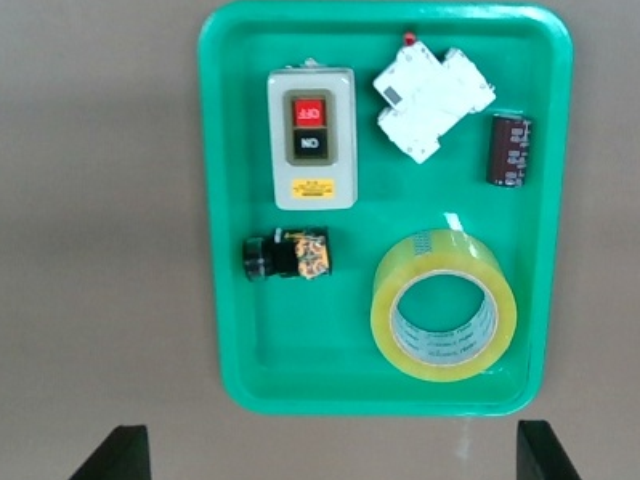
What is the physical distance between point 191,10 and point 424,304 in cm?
29.4

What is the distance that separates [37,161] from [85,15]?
122 mm

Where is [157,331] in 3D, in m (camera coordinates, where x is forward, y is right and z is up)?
(0.549, -0.137, -0.077)

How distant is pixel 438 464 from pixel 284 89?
37.1cm

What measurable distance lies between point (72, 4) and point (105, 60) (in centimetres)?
4.4

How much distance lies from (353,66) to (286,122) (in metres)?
0.074

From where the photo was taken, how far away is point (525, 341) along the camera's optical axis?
50.6 centimetres

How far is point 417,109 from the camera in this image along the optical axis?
1.406 ft

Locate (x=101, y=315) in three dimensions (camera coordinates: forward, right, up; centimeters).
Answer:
(54.9, -18.3, -6.3)

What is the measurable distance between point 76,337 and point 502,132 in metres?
0.396

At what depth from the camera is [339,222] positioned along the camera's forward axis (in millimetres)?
501

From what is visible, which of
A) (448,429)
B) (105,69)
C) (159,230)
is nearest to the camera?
(105,69)

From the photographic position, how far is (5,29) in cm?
46.9

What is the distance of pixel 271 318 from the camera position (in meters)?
0.537

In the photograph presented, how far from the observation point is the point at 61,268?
53.6cm

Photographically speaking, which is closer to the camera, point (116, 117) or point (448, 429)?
point (116, 117)

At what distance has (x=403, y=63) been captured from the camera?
0.419m

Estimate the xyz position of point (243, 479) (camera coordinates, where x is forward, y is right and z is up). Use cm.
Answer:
(59.8, -7.0, -22.1)

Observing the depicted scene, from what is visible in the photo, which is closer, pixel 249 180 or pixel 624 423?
pixel 249 180

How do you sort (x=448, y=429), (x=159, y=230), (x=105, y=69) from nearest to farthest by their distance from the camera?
(x=105, y=69) → (x=159, y=230) → (x=448, y=429)

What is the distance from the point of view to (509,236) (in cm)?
49.2

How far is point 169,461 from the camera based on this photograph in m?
0.598

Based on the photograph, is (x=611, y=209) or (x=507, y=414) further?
(x=507, y=414)
